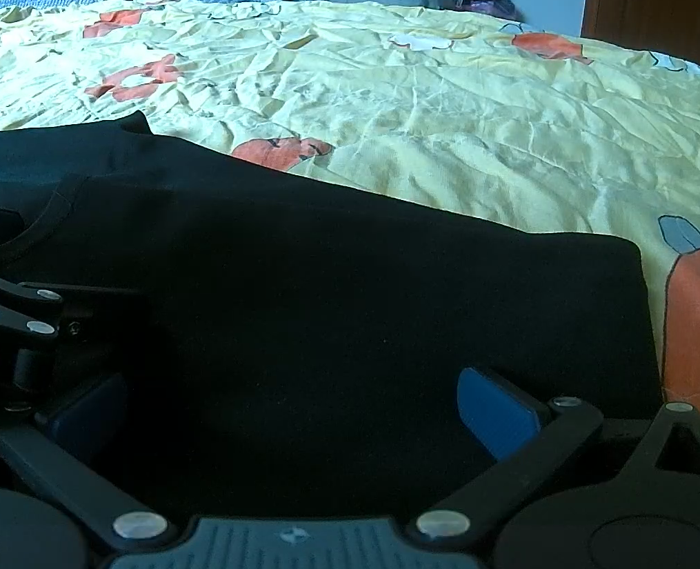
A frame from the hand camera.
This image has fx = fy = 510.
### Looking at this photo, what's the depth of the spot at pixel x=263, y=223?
I'd say 19.2 cm.

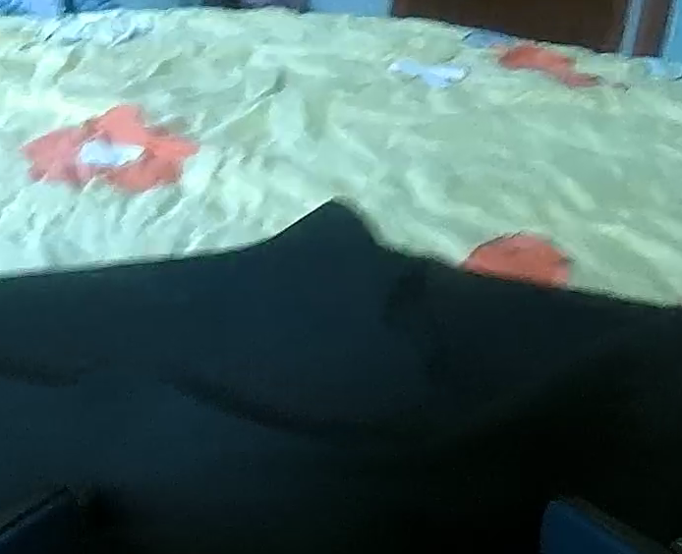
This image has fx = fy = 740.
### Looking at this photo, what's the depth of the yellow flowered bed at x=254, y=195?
I'd say 32.0 cm.

